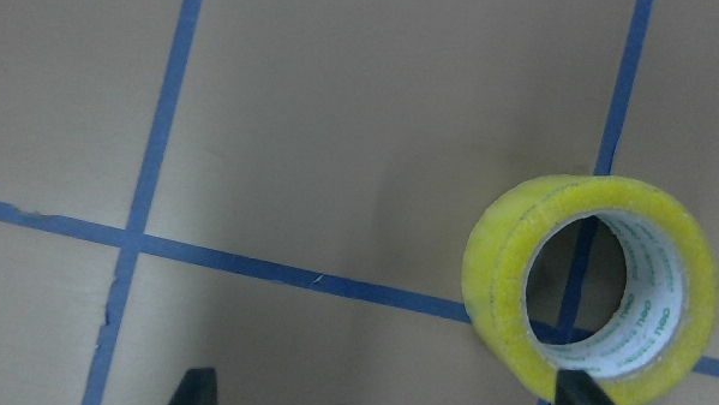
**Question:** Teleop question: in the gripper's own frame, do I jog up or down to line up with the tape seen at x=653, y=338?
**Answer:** Down.

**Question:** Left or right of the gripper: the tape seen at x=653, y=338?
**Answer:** right

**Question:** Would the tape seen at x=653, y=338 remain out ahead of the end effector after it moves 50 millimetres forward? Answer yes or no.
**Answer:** Yes.

